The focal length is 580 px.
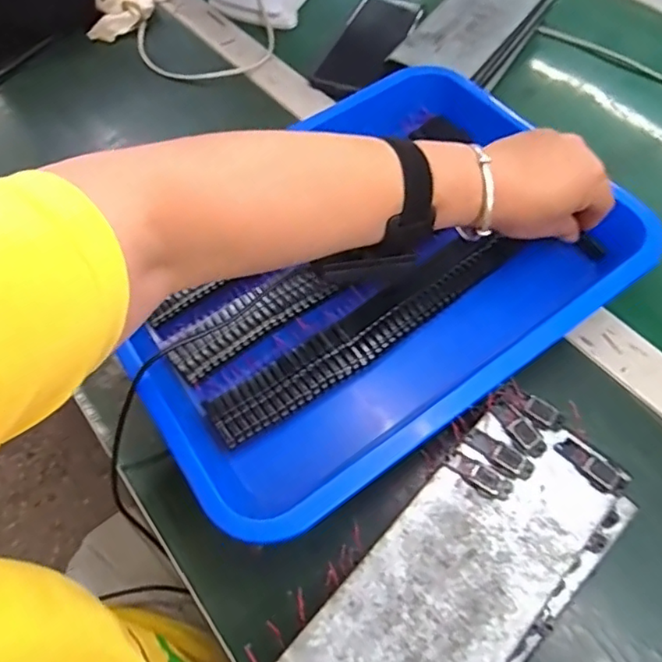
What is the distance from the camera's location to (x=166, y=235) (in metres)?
0.27

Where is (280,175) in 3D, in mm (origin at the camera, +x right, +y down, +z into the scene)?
(-26, -81, 291)

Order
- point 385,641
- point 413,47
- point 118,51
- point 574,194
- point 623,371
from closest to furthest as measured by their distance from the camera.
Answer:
point 385,641
point 574,194
point 623,371
point 413,47
point 118,51

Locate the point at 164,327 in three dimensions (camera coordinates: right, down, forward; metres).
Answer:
(-0.123, -0.004, 0.426)

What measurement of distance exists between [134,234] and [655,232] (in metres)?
0.34

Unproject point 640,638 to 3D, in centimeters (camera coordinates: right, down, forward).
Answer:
(16.8, 16.6, 33.9)

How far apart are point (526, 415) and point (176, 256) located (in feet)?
0.73

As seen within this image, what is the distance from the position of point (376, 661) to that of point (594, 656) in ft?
0.41

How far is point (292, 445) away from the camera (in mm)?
387

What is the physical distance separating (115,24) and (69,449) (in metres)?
0.89

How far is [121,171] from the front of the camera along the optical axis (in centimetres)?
26.4

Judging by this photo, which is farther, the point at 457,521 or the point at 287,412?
the point at 287,412

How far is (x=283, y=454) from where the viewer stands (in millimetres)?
382

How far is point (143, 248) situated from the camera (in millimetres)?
265

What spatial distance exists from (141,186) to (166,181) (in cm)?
1.2

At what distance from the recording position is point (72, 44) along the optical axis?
61.4 cm

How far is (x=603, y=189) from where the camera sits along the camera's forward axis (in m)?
0.38

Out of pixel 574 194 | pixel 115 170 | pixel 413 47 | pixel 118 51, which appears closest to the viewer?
pixel 115 170

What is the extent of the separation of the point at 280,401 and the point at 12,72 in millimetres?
489

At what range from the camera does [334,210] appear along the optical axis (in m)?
0.31

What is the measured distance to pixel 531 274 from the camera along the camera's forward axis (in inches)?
17.20

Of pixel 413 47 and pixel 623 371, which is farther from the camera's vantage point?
pixel 413 47

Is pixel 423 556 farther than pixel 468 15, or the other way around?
pixel 468 15
